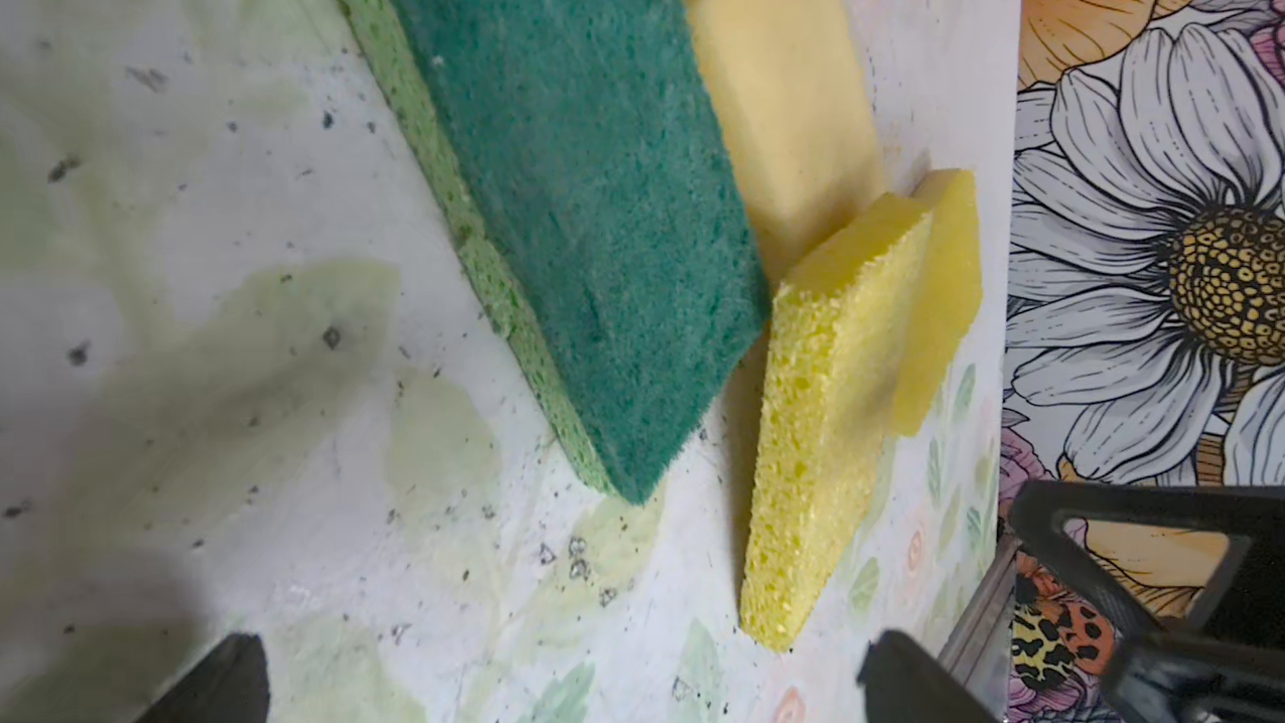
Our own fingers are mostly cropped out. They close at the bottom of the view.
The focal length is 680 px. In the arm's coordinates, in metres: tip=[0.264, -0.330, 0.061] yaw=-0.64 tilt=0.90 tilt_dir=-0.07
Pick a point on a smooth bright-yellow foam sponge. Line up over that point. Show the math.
Smooth bright-yellow foam sponge: at (846, 301)
Going straight down, the gripper lands at: (384, 582)
Offset right in the picture ≈ 0.100 m
Offset up in the picture ≈ 0.046 m
Picture right, in the arm's axes = (cos(yaw), sin(yaw)) = (cos(-0.64), sin(-0.64)) = (0.802, -0.597)
Picture up, in the arm's axes = (-sin(yaw), cos(yaw)) = (0.597, 0.802)
Move = offset right × picture right + offset up × picture up = 0.100 × (0.802, -0.597) + 0.046 × (0.597, 0.802) = (0.108, -0.023) m
Goal = tip + move = (0.264, -0.330) + (0.108, -0.023) = (0.372, -0.353) m
Distance to move = √(0.108² + (-0.023)²) = 0.110 m
Lined up to begin with (within 0.02 m)? 0.110 ≥ 0.02, so no
